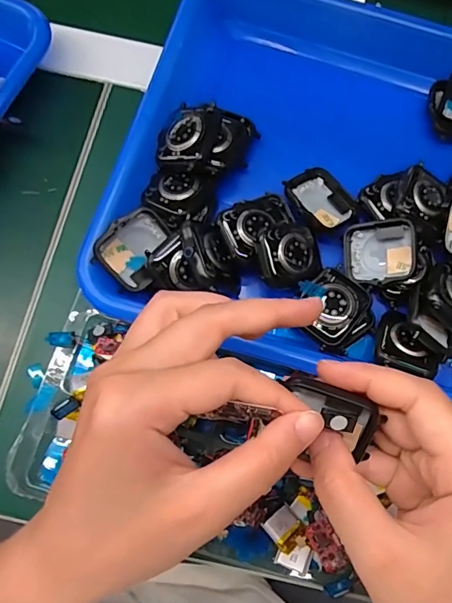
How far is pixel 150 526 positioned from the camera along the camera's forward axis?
15.7 centimetres

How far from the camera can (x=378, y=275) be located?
275 millimetres

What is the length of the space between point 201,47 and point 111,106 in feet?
0.267

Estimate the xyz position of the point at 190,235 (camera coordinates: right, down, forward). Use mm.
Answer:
(-19, -35, 263)

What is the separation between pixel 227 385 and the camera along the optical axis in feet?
0.549

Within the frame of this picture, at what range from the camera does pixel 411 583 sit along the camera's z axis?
0.154 metres

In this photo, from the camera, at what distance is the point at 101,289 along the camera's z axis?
0.883ft

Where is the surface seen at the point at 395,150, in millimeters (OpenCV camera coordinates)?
(117, -102, 317)

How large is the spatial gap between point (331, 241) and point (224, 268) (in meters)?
0.068

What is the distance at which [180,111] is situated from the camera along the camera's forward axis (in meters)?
0.303

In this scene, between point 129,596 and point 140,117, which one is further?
point 129,596

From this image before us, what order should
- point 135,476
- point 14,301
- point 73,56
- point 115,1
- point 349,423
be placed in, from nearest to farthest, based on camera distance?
point 135,476 → point 349,423 → point 14,301 → point 73,56 → point 115,1

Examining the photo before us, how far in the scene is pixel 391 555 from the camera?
157 millimetres

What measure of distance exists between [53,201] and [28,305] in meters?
0.072

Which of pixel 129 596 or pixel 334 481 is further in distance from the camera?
pixel 129 596

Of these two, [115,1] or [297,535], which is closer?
[297,535]

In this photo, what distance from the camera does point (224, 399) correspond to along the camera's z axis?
16.8cm

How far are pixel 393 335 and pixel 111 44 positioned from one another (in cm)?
29.8

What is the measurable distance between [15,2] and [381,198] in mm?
268

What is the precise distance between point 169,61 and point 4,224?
14.8 centimetres

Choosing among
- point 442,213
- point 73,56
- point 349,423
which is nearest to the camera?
point 349,423

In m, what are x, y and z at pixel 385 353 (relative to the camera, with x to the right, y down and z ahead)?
(0.089, 0.029, 0.250)

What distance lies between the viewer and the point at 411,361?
247 millimetres
